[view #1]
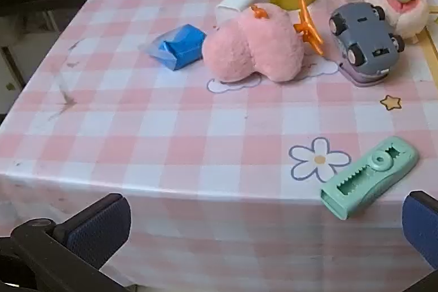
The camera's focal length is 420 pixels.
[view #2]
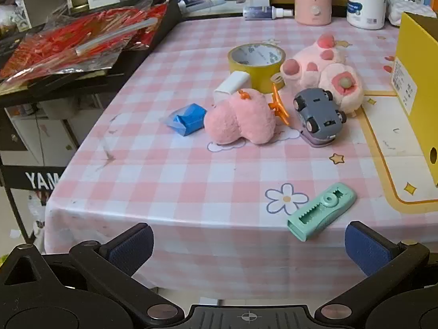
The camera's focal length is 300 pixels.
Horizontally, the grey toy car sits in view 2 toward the right.
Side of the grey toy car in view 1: right.
